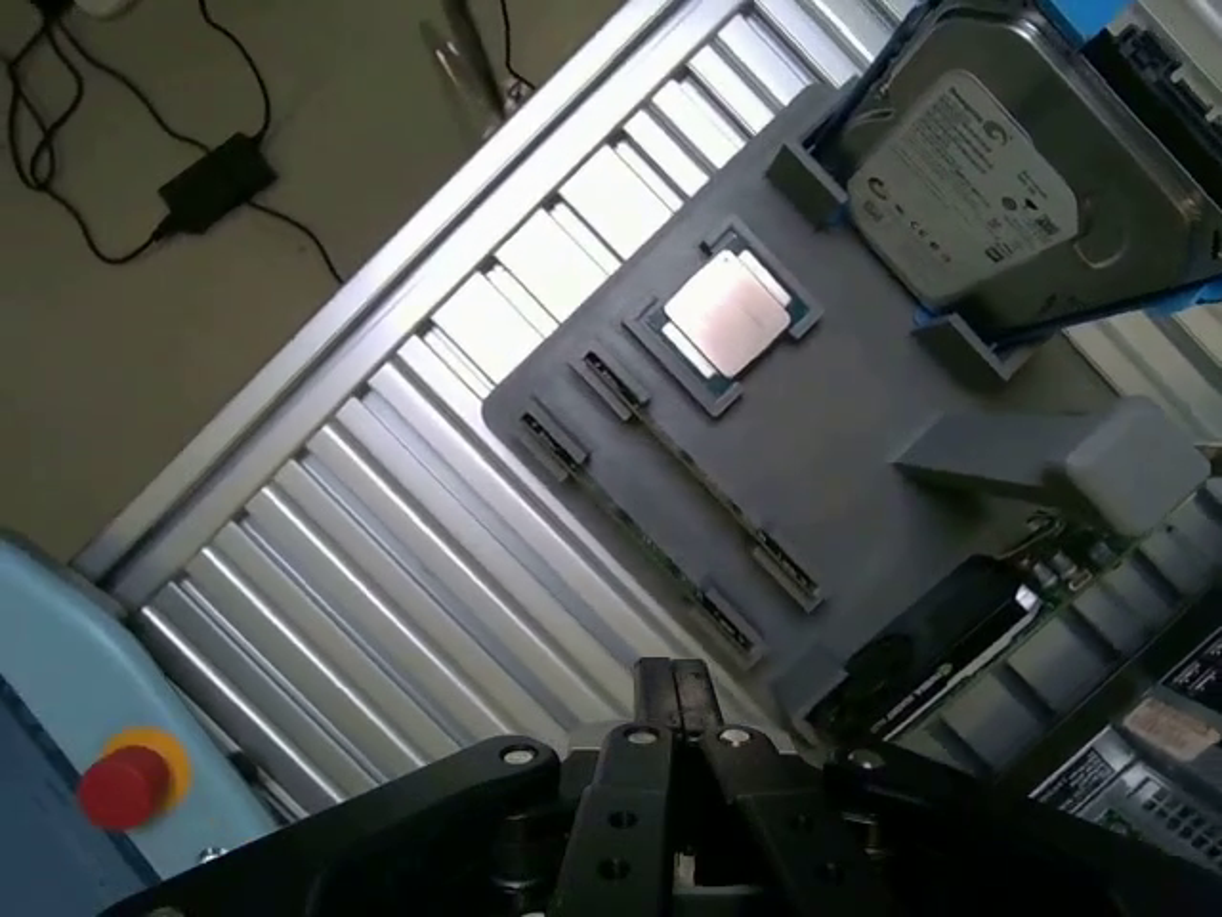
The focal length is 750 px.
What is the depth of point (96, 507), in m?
1.226
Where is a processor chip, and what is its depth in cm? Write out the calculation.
Location: (724, 314)
Edge pixels: (684, 358), (768, 274)
Size in the image = √((768 - 684)² + (358 - 274)²) = 119 px
Actual size ≈ 4.9 cm
Depth = focal length × actual size / size in the image = 750 × 4.9 / 119 = 30.9 cm
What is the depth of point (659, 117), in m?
0.332
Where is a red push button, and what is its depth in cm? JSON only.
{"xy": [123, 784], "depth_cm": 28.4}
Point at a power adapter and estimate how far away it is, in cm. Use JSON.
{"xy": [212, 180], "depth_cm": 117.9}
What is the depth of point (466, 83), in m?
1.162
